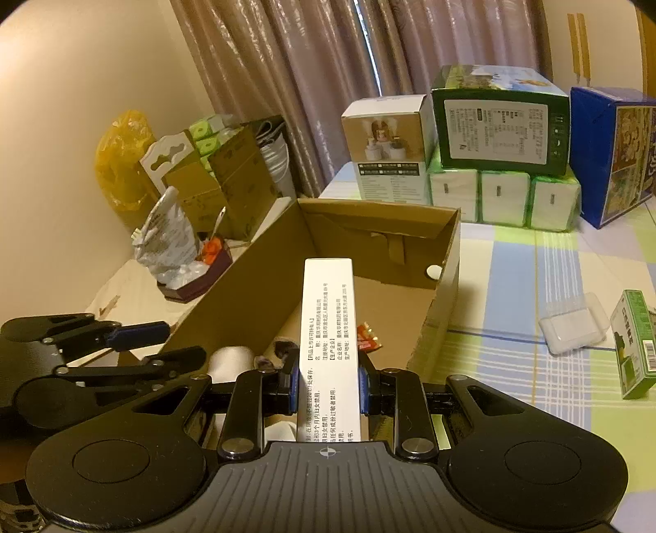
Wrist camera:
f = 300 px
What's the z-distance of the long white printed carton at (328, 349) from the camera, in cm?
The long white printed carton at (328, 349) sits about 12.5 centimetres away.
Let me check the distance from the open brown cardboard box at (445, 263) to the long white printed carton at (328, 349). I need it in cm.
approx 16.2 centimetres
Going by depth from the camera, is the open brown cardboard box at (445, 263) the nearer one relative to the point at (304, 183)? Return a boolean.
true
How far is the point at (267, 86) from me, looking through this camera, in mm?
It's roughly 1405 millimetres from the lens.
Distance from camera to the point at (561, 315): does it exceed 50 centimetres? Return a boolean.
false
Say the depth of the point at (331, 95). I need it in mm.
The camera is 1376 millimetres from the point at (331, 95).
